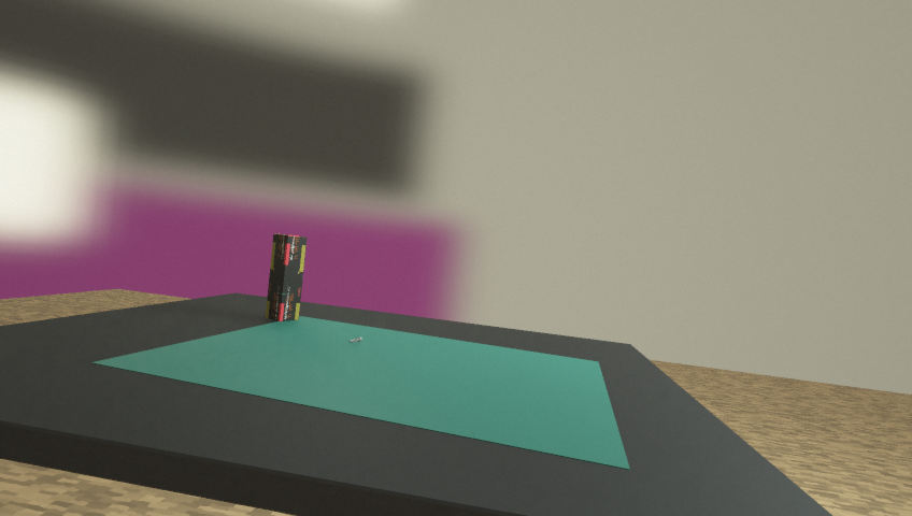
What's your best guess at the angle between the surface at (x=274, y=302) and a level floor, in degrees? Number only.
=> 90
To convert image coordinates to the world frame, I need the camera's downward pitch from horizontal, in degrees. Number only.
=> 1
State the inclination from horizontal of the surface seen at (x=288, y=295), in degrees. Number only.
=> 90
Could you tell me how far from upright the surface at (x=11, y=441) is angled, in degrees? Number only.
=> 0
